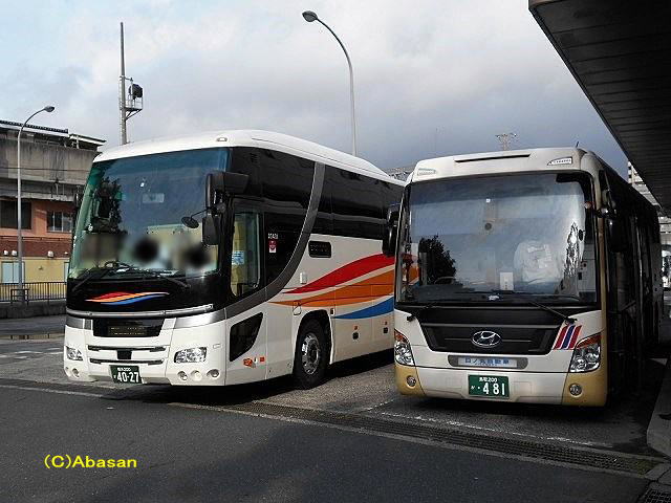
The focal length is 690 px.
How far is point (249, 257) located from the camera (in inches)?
344

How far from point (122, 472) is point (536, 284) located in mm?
4548

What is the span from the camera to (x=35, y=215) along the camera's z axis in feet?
144

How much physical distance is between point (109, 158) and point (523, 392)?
19.8ft

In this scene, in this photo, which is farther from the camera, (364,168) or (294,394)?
(364,168)

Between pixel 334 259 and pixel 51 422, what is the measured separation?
15.4 ft

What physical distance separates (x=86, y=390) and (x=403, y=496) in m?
6.63

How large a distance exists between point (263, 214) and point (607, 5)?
4.71 meters

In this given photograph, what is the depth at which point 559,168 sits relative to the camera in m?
7.75

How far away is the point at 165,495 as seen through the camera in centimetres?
525

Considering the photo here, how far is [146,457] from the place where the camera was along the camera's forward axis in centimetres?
632

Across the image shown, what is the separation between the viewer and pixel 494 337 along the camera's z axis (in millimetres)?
7488

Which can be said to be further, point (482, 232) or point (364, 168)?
point (364, 168)

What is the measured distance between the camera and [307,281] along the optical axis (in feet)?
32.6

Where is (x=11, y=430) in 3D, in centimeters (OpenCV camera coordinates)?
(-352, 194, 749)

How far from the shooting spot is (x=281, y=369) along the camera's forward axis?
9.28 metres

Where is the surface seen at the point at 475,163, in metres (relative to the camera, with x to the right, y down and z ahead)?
(1.67, -1.04, 8.23)

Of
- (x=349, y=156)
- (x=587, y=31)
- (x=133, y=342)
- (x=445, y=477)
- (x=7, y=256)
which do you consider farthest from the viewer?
(x=7, y=256)

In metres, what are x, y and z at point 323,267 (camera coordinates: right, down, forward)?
(-0.18, 0.24, 10.38)

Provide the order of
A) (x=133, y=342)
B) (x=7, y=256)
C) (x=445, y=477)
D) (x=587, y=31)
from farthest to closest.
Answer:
(x=7, y=256) > (x=133, y=342) > (x=587, y=31) > (x=445, y=477)

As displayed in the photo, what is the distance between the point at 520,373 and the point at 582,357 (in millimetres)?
653

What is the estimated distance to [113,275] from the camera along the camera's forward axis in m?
8.51

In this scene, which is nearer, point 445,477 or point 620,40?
point 445,477
